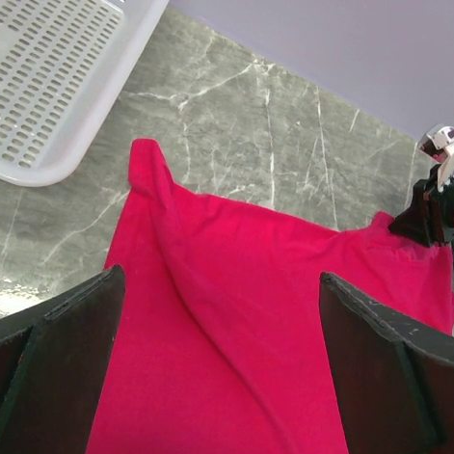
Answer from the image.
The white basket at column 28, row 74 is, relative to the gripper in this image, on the left.
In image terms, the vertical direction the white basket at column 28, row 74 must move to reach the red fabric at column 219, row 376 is down.
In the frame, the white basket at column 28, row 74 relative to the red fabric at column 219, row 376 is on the left.
